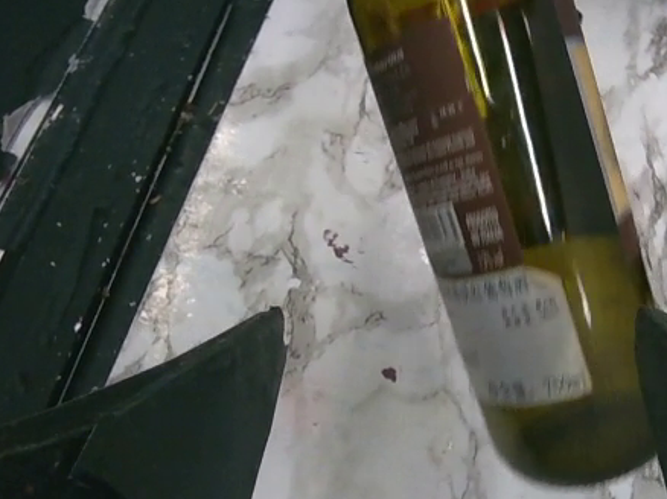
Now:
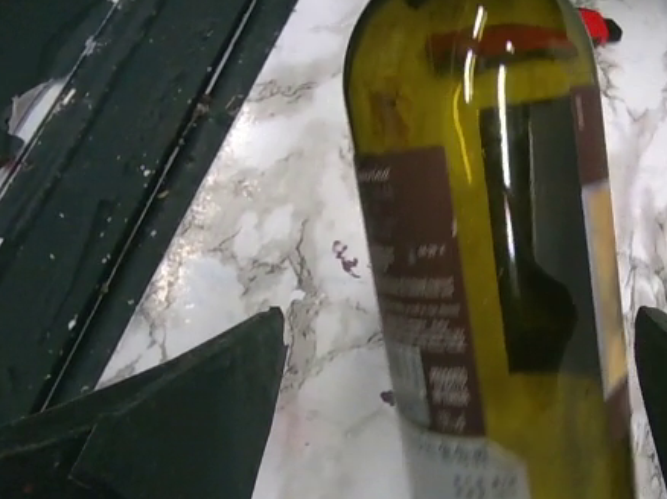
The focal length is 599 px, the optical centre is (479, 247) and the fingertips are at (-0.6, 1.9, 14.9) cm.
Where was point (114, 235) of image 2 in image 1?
[112, 239]
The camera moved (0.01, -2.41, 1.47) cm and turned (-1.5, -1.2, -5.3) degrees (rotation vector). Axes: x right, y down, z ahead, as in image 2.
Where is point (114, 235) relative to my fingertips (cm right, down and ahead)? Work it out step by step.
In image 1: (112, 239)
Lens distortion: small
Corrected for the turn = (112, 239) rotated by (1.5, 1.2, 5.3) degrees = (132, 191)
Shift in y = 191 - 235 = -44 px
Pixels from centre = 191 - 247 = -56 px
Depth = (focal length * move down - pixels from centre * move ahead) / shift = (599 * (-2.41) - (-56) * 1.47) / (-44) = (-1443.59 - (-82.32)) / (-44) = -1361.27 / (-44) = 30.9 cm
Right of the camera: about -19.1 cm
Down from the camera: about -0.7 cm
From the fingertips = (right, down, depth) - fingertips = (-19.1, -0.7, 30.9) - (-0.6, 1.9, 14.9) = (-18.5, -2.6, 16.0) cm
Would the fingertips close on that exact spot? no
